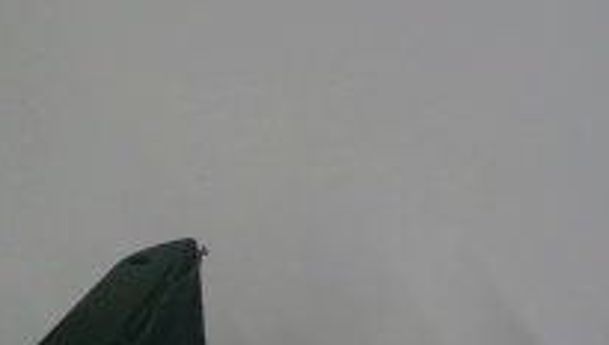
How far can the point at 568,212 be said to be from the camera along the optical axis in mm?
191

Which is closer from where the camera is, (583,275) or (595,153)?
(583,275)

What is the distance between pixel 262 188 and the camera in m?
0.178

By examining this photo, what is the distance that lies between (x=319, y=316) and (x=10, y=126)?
9.6cm

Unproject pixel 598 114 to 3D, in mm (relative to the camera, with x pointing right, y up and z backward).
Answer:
(108, 21, -230)

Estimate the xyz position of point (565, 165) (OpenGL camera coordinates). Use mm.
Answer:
(86, 3, -206)

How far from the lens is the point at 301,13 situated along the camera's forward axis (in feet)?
0.791

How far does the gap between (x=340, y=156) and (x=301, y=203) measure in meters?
0.023

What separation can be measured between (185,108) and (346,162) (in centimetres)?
4.9

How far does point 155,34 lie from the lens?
217 mm

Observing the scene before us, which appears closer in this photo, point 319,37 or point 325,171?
point 325,171

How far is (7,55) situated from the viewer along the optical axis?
198 millimetres

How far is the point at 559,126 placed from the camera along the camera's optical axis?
221 mm

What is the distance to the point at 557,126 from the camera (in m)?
0.221

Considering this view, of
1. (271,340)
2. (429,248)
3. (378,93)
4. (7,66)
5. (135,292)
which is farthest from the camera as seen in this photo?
(378,93)

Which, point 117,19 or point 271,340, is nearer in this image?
point 271,340

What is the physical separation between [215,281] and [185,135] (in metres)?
0.050

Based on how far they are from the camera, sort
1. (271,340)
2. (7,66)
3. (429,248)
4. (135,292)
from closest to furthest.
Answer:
(135,292), (271,340), (429,248), (7,66)

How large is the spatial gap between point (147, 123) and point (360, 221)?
0.066 metres

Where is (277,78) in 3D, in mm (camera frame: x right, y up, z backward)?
(-8, 29, -212)

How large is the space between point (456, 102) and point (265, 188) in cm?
8.0

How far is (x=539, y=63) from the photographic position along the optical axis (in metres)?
0.246

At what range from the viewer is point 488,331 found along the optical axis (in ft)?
0.511
